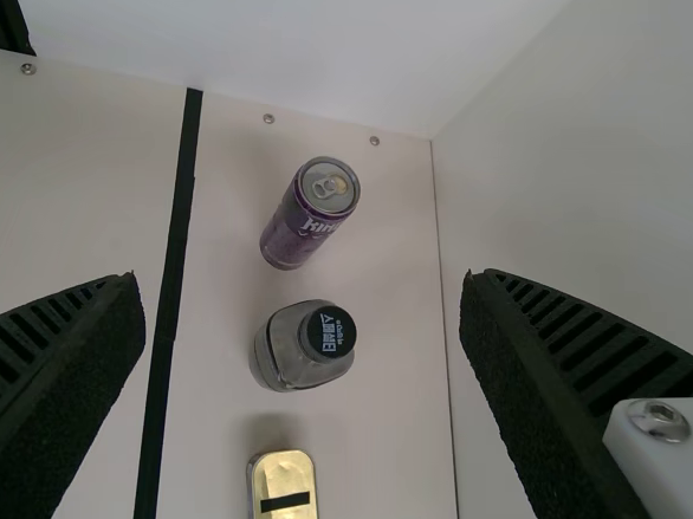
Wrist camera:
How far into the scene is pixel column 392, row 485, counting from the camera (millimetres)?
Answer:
476 millimetres
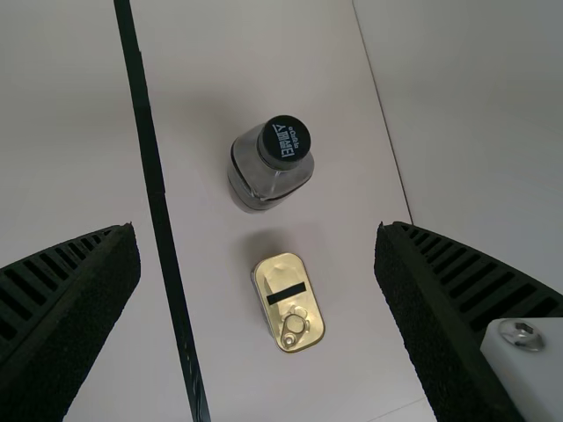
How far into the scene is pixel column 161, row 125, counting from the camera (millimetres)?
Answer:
406 millimetres
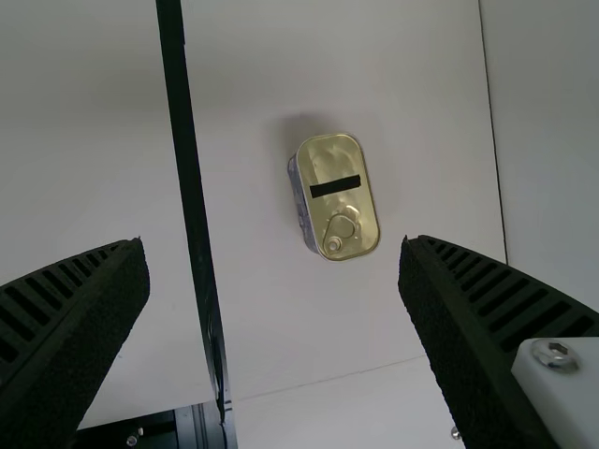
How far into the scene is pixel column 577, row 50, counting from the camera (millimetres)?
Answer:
296 millimetres
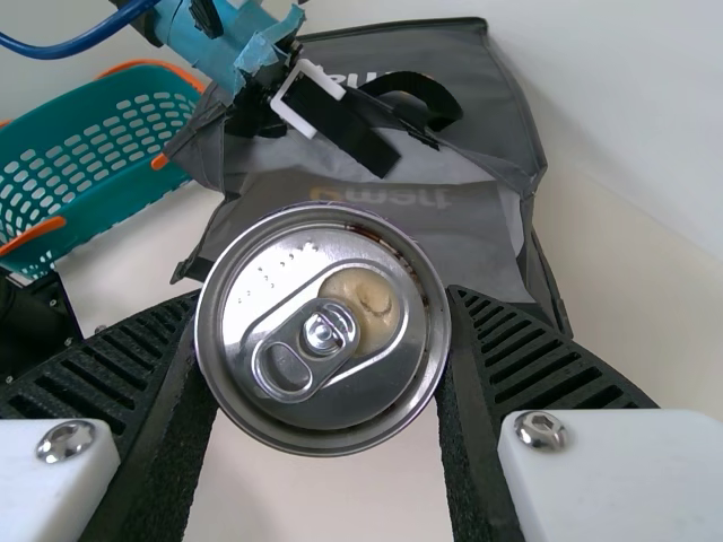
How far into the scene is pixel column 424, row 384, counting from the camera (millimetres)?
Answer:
95 millimetres
